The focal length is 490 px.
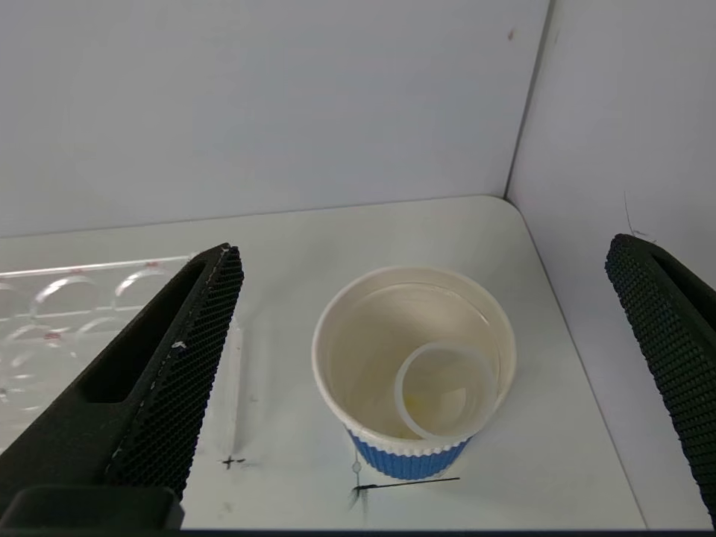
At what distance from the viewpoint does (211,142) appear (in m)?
0.31

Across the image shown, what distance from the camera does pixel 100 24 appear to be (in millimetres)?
255

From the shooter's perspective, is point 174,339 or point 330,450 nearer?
point 174,339

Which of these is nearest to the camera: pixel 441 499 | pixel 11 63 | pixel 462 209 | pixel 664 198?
pixel 664 198

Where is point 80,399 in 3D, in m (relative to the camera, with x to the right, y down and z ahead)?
(-0.045, 0.021, 0.080)

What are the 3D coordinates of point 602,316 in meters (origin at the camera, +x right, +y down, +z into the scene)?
(0.129, 0.025, 0.247)

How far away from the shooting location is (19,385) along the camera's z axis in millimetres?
264

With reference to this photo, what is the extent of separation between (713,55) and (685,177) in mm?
42

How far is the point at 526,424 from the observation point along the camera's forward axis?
0.846ft

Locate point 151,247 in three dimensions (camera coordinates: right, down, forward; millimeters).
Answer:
(-146, -14, 353)

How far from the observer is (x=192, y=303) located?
0.10 meters

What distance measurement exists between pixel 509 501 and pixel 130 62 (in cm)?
30.4

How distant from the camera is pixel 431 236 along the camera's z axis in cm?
34.5

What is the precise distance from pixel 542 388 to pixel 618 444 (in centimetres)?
4.7

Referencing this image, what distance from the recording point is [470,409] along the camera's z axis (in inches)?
7.09

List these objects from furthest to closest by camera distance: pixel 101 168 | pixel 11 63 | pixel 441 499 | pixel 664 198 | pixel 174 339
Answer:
pixel 101 168 → pixel 11 63 → pixel 441 499 → pixel 664 198 → pixel 174 339

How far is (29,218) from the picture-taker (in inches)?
13.85

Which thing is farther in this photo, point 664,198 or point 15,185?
point 15,185

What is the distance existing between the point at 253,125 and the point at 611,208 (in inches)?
8.29

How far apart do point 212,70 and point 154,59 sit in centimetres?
3.0

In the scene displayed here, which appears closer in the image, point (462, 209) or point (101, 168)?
point (101, 168)

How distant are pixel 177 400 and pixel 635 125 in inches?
8.11

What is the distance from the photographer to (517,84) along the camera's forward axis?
0.967 ft
